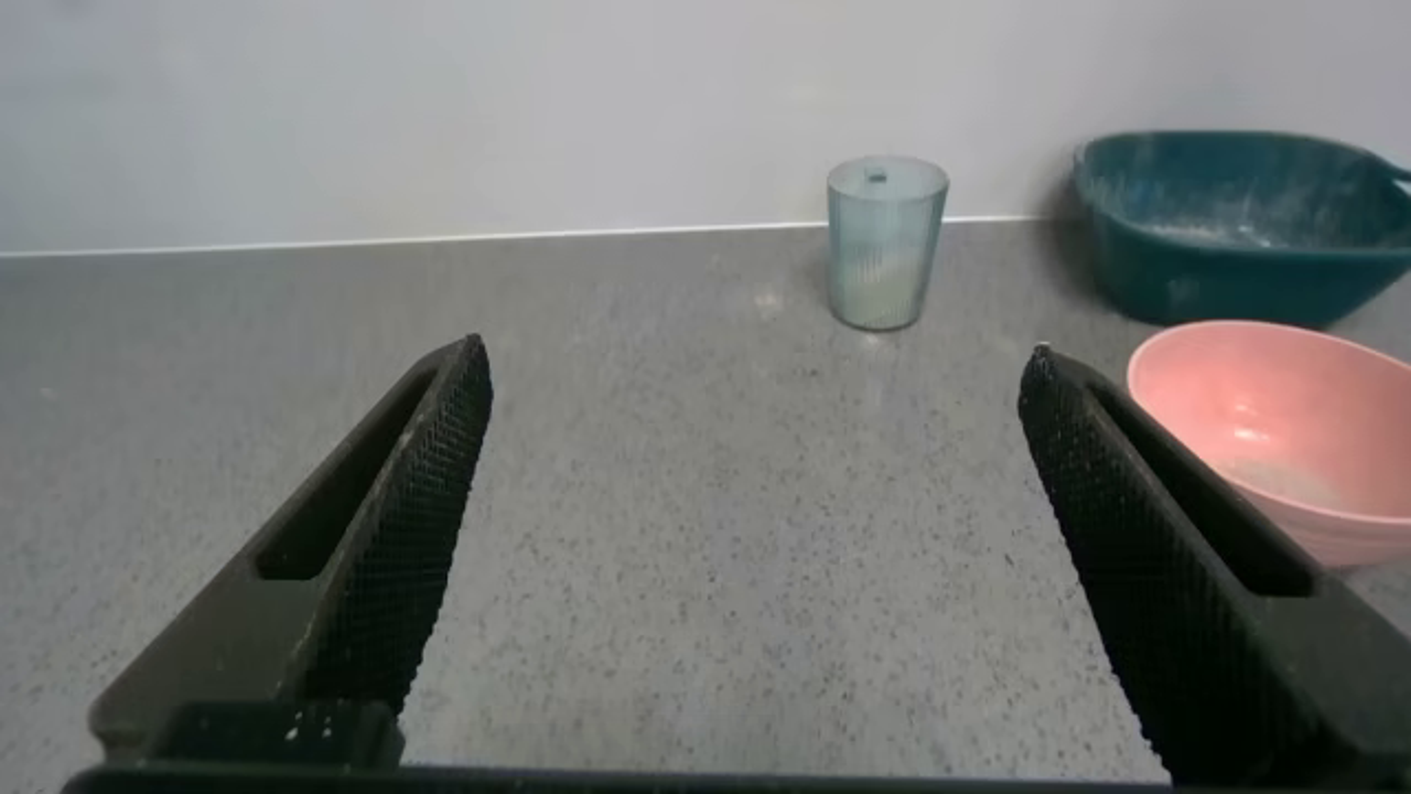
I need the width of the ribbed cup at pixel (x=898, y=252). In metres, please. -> 0.071
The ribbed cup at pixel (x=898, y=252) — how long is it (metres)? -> 0.130
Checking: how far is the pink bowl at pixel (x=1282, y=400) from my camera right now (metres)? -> 0.395
